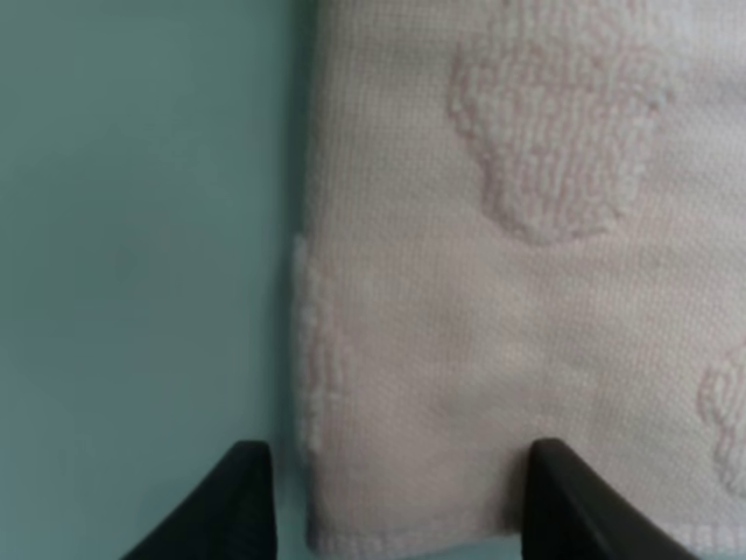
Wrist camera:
- three-part fingertip move to the cloth at pixel column 521, row 247: 2 cm right; 4 cm up; 0 cm forward
